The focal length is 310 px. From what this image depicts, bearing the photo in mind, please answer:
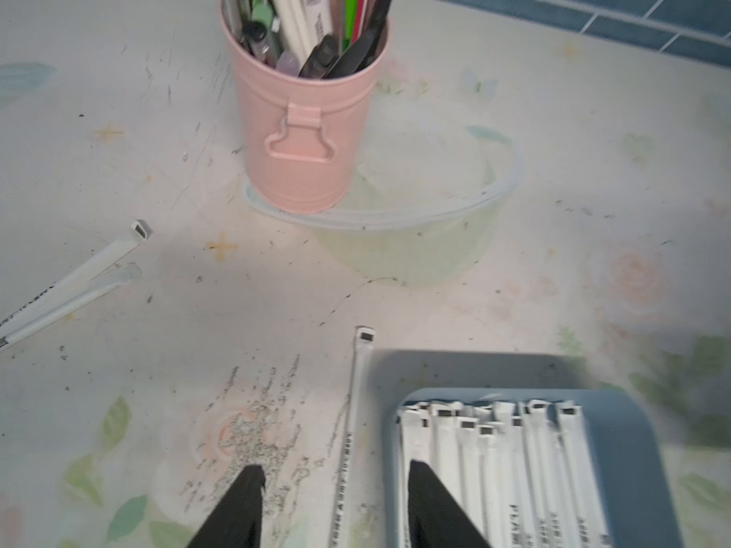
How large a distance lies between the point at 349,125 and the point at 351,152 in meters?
0.030

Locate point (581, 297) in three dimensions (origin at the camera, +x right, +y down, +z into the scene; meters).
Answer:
(0.197, 0.022, 0.307)

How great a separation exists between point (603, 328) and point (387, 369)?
21.1cm

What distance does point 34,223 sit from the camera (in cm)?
20.5

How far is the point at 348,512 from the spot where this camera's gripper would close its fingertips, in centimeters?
14.1

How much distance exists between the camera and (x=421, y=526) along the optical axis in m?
0.076

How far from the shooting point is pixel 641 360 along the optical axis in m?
0.300

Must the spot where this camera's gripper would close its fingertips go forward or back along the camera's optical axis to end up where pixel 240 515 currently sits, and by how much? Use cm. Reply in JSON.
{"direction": "back", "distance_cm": 2.6}

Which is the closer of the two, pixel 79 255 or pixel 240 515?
pixel 240 515

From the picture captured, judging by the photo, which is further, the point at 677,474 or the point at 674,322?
the point at 674,322

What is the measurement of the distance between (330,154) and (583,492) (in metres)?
0.295

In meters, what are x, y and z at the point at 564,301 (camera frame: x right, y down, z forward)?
(0.179, 0.025, 0.300)

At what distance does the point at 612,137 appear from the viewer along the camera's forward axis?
0.397 metres

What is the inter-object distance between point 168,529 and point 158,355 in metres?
0.102

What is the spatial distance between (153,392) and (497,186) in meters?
0.342

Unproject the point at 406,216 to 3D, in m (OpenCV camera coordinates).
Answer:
(0.035, -0.047, 0.287)

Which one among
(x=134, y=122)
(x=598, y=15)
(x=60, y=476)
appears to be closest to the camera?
(x=60, y=476)

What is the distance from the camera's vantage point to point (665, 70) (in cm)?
47.4

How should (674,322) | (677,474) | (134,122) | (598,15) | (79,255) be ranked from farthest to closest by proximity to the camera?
(598,15) → (674,322) → (677,474) → (134,122) → (79,255)

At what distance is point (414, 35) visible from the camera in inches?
14.69

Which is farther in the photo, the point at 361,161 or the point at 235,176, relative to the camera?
the point at 361,161

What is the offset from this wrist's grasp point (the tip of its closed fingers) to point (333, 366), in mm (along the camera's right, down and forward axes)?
(-15, 10, 135)

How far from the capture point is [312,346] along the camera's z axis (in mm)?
227

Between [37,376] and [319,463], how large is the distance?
0.638 ft

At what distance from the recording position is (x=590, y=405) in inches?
10.15

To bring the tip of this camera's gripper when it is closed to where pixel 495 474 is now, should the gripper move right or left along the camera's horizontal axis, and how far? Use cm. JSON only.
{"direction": "right", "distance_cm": 10.1}

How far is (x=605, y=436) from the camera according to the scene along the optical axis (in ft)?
0.837
